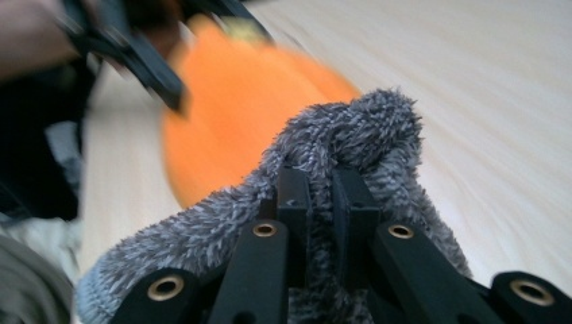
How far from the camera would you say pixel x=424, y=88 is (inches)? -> 11.1
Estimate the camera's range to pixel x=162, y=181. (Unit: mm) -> 239
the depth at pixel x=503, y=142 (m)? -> 0.221
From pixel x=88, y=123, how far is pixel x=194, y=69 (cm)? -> 23.7
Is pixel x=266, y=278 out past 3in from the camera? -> no
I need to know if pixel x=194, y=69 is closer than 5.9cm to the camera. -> no
